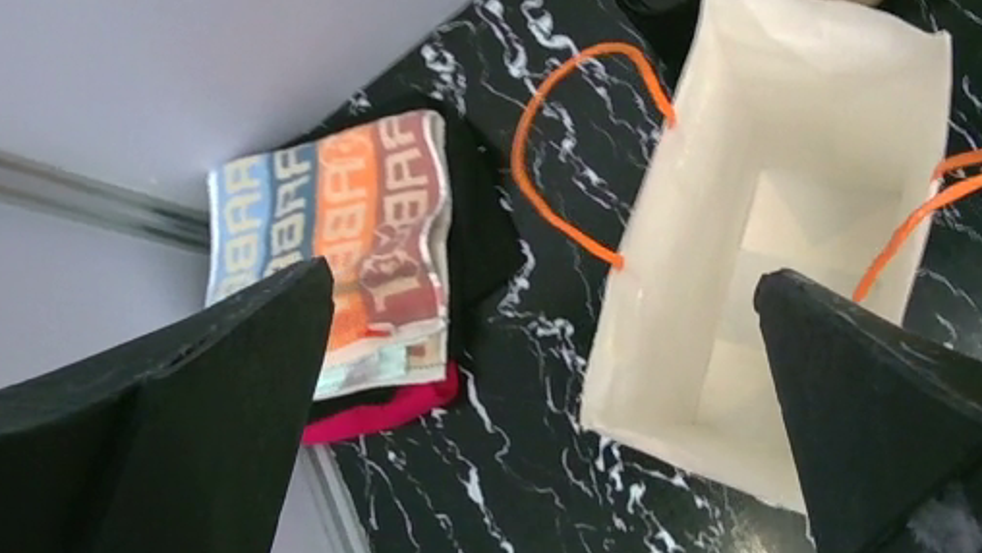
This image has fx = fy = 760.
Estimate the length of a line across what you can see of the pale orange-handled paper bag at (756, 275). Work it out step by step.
Real span ~ 22.0 cm
Opposite edges: (690, 471), (849, 3)
Span in the image = sqrt((849 - 690)**2 + (471 - 3)**2) = 494 px
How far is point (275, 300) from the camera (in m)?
0.12
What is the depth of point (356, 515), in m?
0.65
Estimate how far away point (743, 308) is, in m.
0.57
